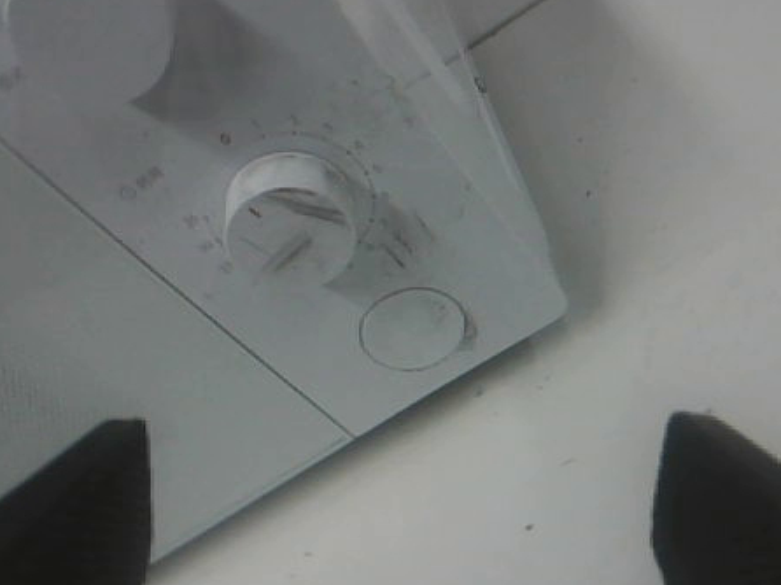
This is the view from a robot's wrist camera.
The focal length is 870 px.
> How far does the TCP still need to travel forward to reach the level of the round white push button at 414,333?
6.3in
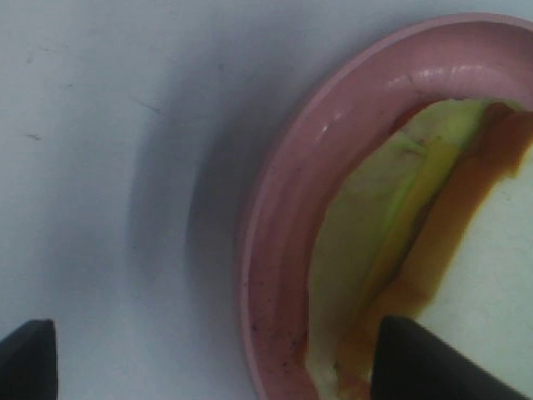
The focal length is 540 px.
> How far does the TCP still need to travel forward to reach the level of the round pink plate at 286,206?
4.0in
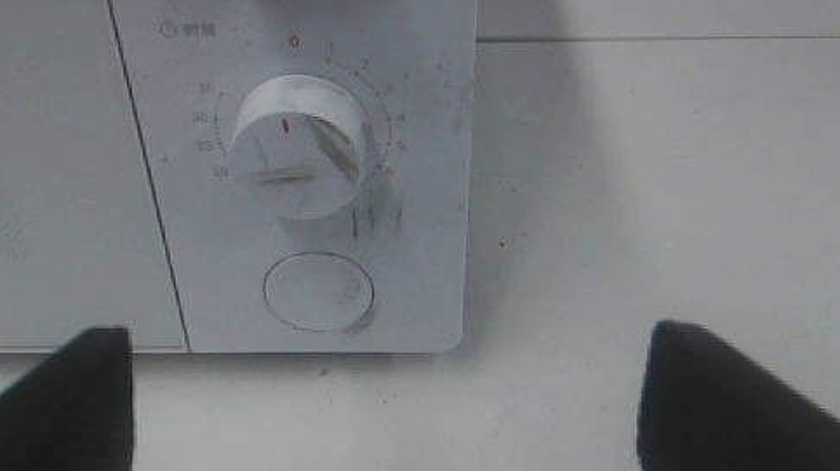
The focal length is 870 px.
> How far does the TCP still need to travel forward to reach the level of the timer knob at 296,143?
4.4in
